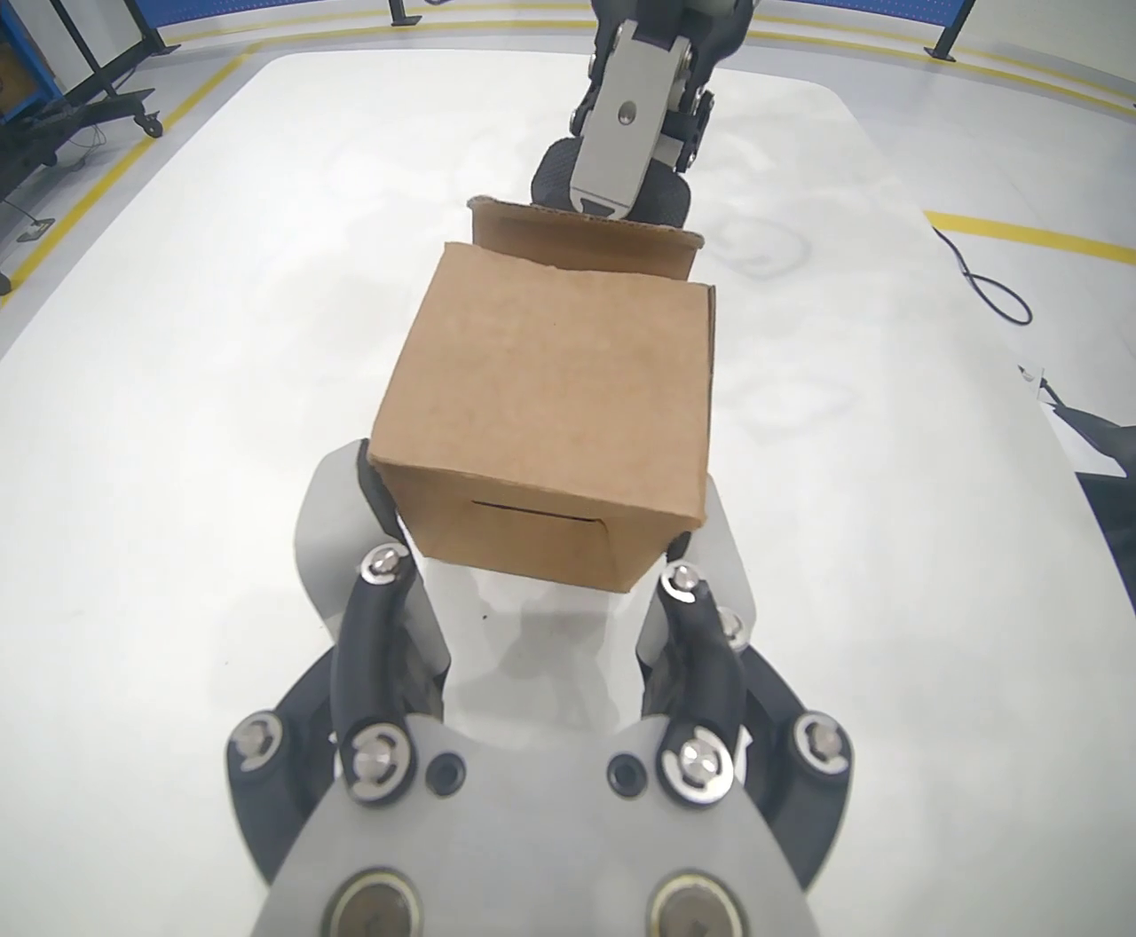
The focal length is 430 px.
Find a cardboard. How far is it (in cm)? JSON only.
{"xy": [542, 434], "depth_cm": 9.3}
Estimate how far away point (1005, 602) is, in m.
0.16
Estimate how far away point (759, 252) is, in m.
0.27
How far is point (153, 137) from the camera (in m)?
1.64
